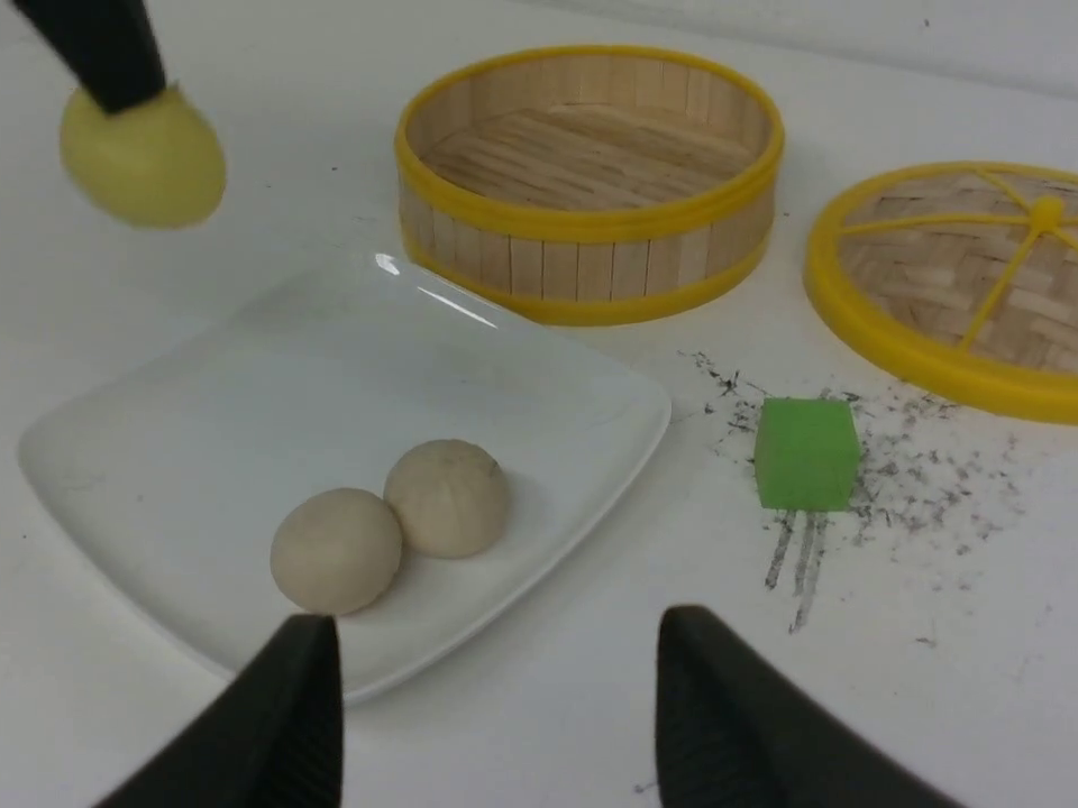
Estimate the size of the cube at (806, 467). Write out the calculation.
Real span ≈ 4.7 cm
Opposite edges: (805, 509), (809, 400)
Span in pixels = sqrt((809 - 805)^2 + (509 - 400)^2) = 109 px
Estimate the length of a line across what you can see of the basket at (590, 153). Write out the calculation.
Real span ≈ 20.2 cm
Opposite edges: (401, 185), (774, 185)
Span in pixels = 774 - 401 = 373 px
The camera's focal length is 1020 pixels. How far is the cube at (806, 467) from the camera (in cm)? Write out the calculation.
Depth = focal length * real span / span in pixels = 1020 * 4.7 / 109 = 44.0 cm
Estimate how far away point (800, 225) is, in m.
0.613
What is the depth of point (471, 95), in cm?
65.5
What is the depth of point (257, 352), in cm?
54.2
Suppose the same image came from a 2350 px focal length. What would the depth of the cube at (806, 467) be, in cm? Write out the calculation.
Depth = focal length * real span / span in pixels = 2350 * 4.7 / 109 = 101.3 cm
